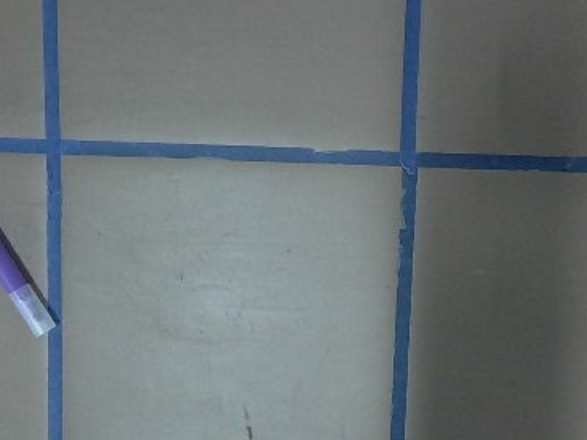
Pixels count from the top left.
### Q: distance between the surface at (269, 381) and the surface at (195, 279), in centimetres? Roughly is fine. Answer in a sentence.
Measured in 3D, the distance from the surface at (269, 381) to the surface at (195, 279) is 9 cm.

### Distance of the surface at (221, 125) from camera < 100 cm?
yes

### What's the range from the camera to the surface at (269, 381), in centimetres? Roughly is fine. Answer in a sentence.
The distance between the lens and the surface at (269, 381) is 52 cm.

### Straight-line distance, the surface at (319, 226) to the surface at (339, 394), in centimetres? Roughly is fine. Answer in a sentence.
The surface at (319, 226) and the surface at (339, 394) sit about 12 cm from each other.

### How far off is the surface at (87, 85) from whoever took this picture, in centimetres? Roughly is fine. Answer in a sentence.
By my estimate, the surface at (87, 85) is 51 cm from the camera.

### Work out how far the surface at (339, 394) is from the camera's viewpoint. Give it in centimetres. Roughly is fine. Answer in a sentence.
By my estimate, the surface at (339, 394) is 51 cm from the camera.

